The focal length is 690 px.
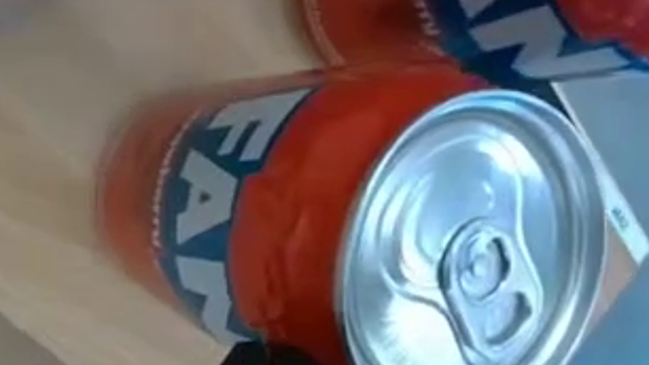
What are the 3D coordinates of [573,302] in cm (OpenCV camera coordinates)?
(4.2, 2.1, 12.5)

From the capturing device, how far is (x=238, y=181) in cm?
11.6

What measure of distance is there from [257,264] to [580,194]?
0.180 feet

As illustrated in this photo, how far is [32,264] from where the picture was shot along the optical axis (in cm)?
16.8

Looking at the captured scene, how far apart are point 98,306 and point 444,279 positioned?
10.7cm

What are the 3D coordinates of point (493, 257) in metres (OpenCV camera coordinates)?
(0.026, 0.012, 0.114)

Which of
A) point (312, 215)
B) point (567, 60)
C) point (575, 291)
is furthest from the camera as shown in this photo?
point (567, 60)

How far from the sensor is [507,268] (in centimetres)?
11.6

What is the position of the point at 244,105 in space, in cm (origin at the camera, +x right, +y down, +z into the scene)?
(-1.6, -1.5, 13.4)

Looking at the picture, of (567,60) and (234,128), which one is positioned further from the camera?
(567,60)

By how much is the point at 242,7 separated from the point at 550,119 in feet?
0.348

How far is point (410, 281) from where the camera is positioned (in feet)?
0.342

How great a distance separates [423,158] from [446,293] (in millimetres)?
21

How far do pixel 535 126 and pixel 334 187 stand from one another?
36 millimetres

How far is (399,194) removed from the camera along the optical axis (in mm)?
101

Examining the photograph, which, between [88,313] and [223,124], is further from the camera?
[88,313]

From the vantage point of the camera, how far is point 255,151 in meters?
0.116

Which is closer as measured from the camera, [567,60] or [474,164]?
[474,164]

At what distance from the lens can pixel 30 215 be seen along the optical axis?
166mm

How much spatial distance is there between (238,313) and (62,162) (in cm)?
8.2

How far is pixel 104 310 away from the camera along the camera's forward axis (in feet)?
0.586

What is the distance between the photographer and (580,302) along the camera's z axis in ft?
0.413

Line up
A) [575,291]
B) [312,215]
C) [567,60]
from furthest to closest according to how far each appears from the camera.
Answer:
1. [567,60]
2. [575,291]
3. [312,215]
